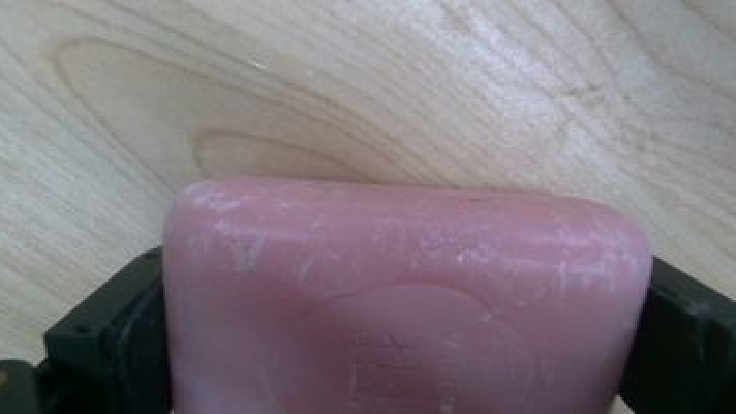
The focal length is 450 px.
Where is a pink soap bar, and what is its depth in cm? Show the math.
Pixel: (404, 319)
Endpoints: (171, 325), (629, 346)
Size in the image = √((629 - 171)² + (346 - 325)²) = 458 px
Real size ≈ 6.9 cm
Depth = focal length × real size / size in the image = 450 × 6.9 / 458 = 6.8 cm
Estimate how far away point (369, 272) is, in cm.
6.2
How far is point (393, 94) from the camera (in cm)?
8.6
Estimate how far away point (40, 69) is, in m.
0.084
